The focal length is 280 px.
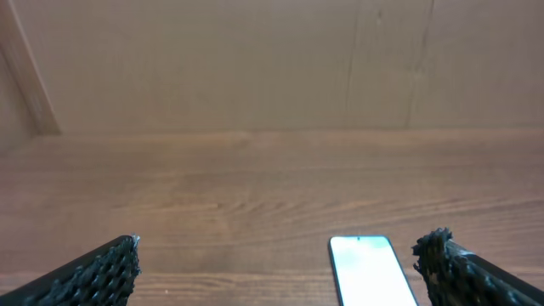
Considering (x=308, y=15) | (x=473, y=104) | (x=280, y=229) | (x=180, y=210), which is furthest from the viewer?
(x=473, y=104)

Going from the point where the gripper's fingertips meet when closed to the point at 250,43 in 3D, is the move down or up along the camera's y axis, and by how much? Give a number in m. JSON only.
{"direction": "up", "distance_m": 0.255}

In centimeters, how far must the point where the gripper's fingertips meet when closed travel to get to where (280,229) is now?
28.6

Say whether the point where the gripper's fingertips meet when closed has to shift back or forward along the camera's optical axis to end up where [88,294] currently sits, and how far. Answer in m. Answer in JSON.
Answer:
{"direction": "back", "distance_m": 0.025}

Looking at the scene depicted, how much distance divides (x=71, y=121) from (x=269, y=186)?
51.0 cm

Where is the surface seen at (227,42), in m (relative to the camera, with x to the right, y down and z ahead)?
(-0.091, -0.224, 0.554)

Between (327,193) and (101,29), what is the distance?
0.54 meters

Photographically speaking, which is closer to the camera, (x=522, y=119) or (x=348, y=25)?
(x=348, y=25)

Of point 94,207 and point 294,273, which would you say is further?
point 94,207

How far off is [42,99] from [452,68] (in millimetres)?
895

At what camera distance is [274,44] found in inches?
21.90

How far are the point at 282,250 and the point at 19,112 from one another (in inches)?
27.05

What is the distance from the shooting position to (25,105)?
62.8cm

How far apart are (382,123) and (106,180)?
57.7 cm

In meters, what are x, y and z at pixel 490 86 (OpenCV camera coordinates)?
(0.474, -0.147, 0.594)

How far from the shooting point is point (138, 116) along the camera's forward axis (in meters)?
0.63

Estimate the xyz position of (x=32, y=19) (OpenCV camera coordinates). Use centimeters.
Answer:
(-46.8, -26.2, 53.4)

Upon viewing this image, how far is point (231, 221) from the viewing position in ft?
1.27

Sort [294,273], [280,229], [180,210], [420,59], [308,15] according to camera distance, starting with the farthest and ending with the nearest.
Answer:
[420,59] → [308,15] → [180,210] → [280,229] → [294,273]

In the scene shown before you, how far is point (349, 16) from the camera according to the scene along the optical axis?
20.96 inches

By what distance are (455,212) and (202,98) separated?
1.678 ft

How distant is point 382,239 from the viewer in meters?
0.34

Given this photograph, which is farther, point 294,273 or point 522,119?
point 522,119

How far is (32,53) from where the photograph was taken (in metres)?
0.56

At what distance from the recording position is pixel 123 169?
1.677ft

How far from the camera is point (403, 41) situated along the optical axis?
1.815 ft

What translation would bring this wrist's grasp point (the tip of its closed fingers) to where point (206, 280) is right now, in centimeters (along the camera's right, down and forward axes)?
(-7.3, 10.9, 21.4)
